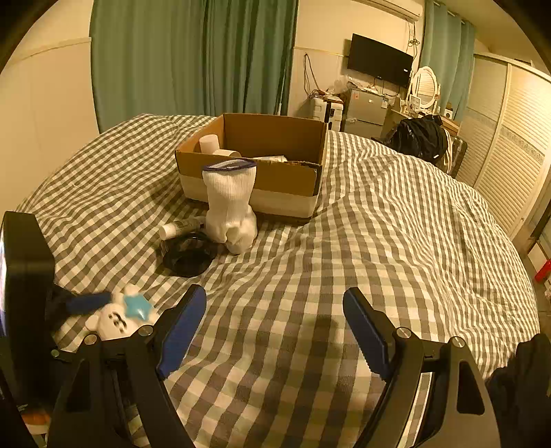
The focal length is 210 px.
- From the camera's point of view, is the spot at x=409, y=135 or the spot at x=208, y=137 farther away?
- the spot at x=409, y=135
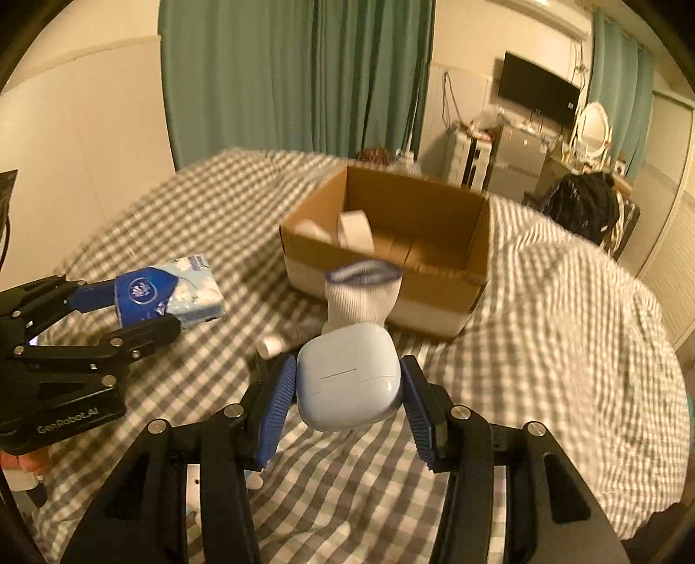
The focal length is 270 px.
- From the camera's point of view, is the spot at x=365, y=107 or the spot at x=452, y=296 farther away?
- the spot at x=365, y=107
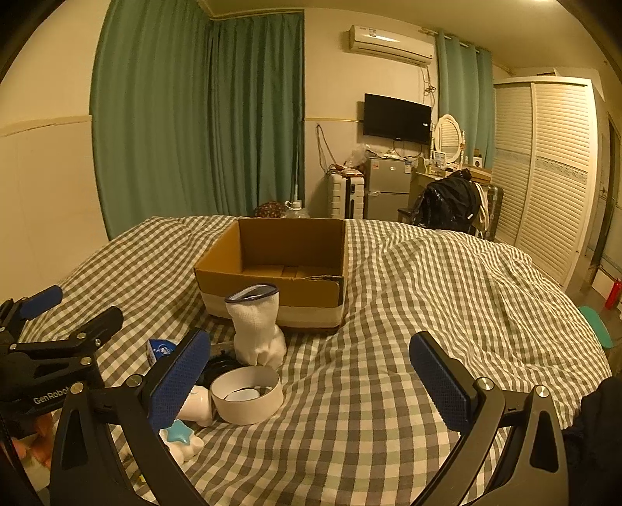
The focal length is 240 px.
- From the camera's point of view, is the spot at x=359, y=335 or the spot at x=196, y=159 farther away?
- the spot at x=196, y=159
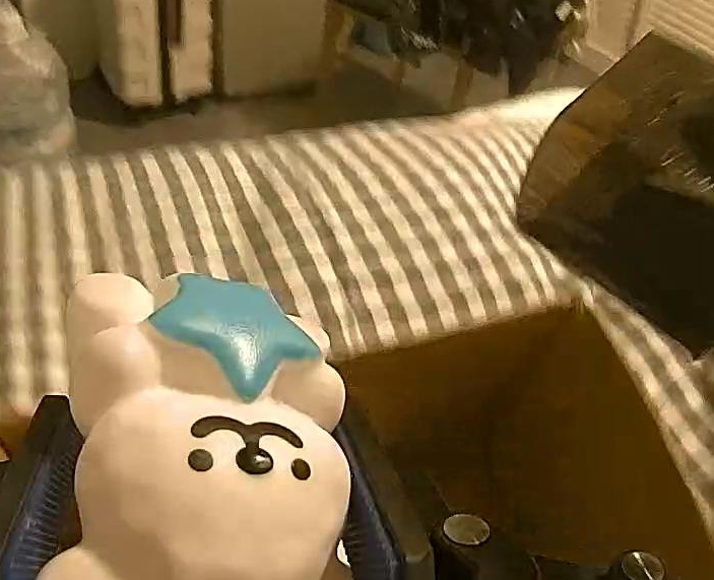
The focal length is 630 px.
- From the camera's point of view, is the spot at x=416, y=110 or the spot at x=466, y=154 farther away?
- the spot at x=416, y=110
